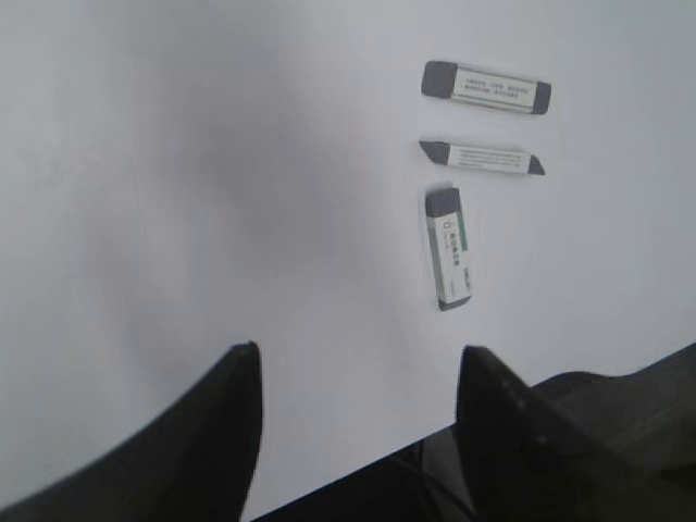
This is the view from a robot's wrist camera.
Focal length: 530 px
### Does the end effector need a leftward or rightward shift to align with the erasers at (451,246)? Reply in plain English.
In this image, the erasers at (451,246) sits on the gripper's right.

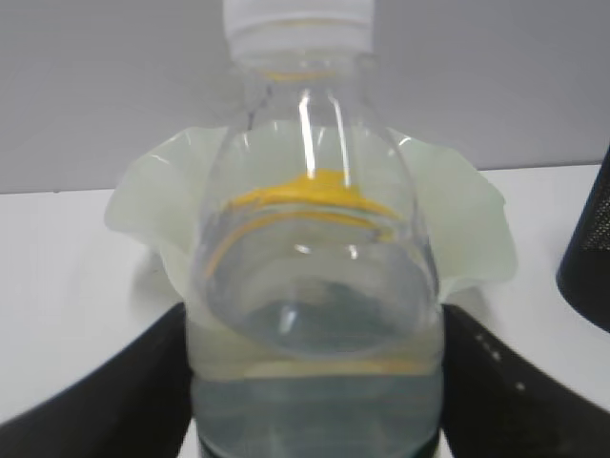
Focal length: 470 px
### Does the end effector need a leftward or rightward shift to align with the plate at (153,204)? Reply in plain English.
In this image, the plate at (153,204) sits on the gripper's left.

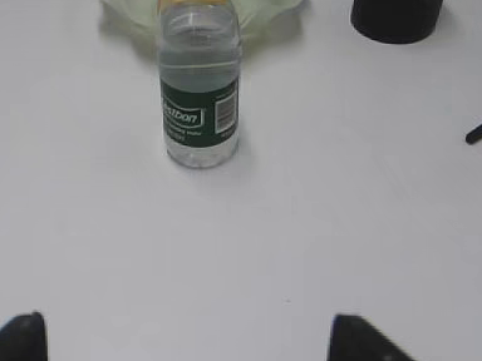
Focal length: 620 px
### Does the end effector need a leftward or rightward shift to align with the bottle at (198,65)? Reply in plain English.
In this image, the bottle at (198,65) sits on the gripper's right.

